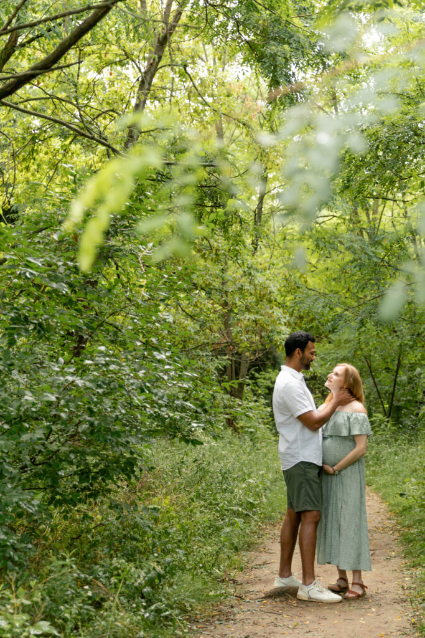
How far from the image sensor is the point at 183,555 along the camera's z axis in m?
5.43

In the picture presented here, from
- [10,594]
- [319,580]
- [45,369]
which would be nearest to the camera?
[10,594]

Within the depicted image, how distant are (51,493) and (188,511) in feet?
9.31

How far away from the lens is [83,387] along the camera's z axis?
3.69 metres

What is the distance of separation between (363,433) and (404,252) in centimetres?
443

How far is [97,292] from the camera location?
452 cm

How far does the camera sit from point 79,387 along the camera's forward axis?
146 inches

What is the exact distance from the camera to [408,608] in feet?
15.3

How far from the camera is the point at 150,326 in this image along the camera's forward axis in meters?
4.77

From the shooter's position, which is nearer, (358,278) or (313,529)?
(313,529)

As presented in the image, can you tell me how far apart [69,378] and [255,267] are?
29.8 feet

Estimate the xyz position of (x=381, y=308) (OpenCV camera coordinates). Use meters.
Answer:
(1.99, -0.13, 7.41)

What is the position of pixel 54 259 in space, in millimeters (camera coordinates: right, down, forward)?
(-1018, -383, 4066)

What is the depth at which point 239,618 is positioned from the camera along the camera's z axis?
4.58m

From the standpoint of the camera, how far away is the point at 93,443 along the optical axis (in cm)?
421

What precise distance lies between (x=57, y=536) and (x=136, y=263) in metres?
2.11

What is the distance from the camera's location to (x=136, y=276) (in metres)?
5.03

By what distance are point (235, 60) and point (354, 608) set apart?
21.4ft

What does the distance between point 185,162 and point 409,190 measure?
7.66 metres

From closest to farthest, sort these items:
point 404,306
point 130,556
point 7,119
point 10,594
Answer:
1. point 10,594
2. point 130,556
3. point 404,306
4. point 7,119

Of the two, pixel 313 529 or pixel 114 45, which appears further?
pixel 114 45

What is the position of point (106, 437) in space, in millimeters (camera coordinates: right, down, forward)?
(-622, 694, 3715)

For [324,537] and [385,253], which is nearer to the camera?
[324,537]
